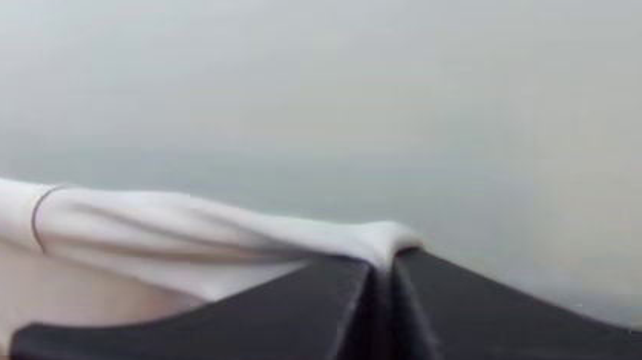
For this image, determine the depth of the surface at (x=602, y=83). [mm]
357 millimeters.
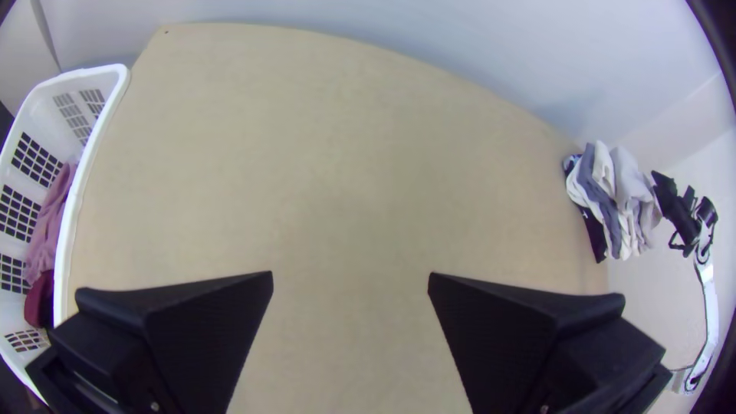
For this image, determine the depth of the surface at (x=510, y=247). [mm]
378 millimeters.
